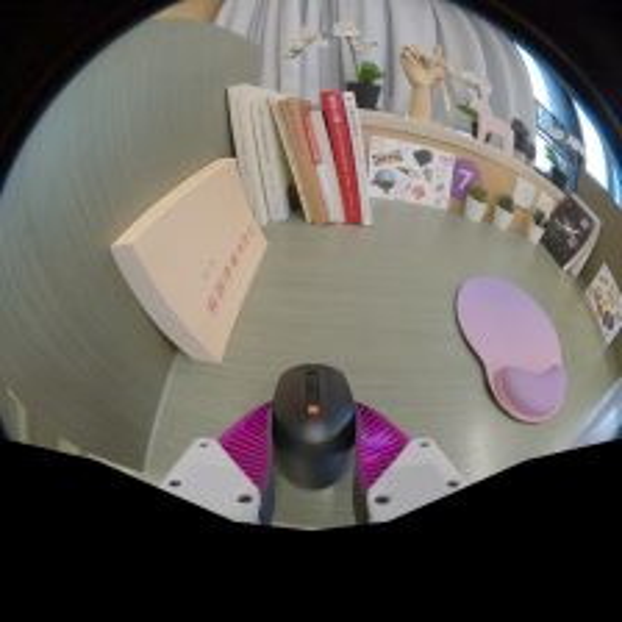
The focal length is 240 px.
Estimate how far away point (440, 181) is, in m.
0.463
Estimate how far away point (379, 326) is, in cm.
26.5
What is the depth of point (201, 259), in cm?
21.7
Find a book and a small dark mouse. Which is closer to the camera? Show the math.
Book: at (348, 190), depth: about 36.5 cm
Small dark mouse: at (315, 404), depth: about 12.3 cm
Compare the depths: 12.3 < 36.5
Closer to the camera: small dark mouse
